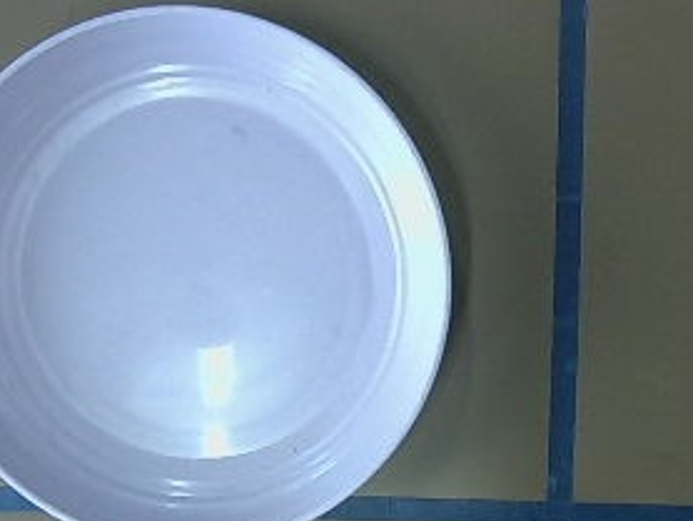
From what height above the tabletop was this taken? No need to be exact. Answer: 17 inches.
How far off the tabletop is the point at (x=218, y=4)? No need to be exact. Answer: 0 inches.
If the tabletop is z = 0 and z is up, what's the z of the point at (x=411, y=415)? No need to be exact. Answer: 1 inch.
